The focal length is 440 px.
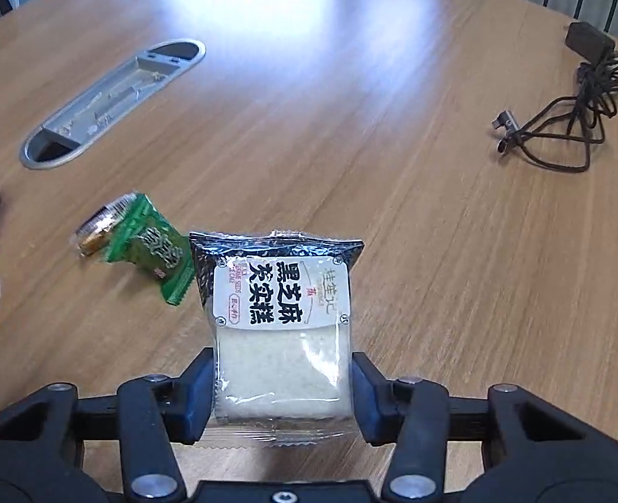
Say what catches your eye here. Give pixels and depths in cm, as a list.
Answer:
- white cake pack [278,330]: 14.0 cm

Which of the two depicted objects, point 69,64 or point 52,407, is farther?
point 69,64

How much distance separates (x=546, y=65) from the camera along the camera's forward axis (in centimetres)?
46.8

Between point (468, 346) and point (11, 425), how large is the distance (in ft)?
0.793

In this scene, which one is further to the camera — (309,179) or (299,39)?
(299,39)

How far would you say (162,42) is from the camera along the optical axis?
0.492m

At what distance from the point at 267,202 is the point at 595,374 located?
0.261 metres

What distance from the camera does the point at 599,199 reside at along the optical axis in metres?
0.329

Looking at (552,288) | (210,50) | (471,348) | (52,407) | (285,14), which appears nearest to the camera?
(52,407)

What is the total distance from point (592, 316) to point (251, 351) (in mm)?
250

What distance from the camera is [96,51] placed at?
0.497 m

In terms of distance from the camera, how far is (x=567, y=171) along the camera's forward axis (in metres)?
0.348

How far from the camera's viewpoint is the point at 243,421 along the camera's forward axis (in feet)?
0.407

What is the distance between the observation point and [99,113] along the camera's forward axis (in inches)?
15.87

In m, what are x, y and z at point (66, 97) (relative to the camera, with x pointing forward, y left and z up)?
(0.428, 0.274, 0.177)

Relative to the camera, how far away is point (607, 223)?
31.2cm

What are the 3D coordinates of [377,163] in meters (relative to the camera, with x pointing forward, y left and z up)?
(0.347, -0.055, 0.070)

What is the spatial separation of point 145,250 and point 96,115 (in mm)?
235
